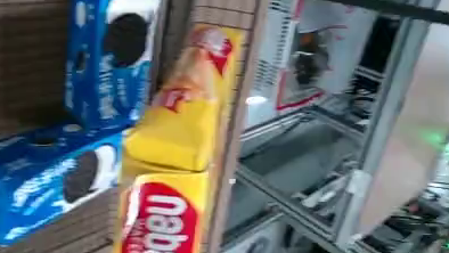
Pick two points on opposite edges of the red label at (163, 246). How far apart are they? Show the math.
Real size ≈ 2.9 cm
Edges: (122, 241), (192, 251)
Size in the image = √((192 - 122)² + (251 - 241)²) = 71 px
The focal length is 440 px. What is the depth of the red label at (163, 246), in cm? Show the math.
Depth = focal length × real size / size in the image = 440 × 2.9 / 71 = 18.0 cm
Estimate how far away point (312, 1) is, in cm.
142.2
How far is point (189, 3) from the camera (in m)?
0.332
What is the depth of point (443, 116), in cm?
142.0
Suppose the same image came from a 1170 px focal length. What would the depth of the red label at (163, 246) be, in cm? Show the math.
Depth = focal length × real size / size in the image = 1170 × 2.9 / 71 = 47.8 cm
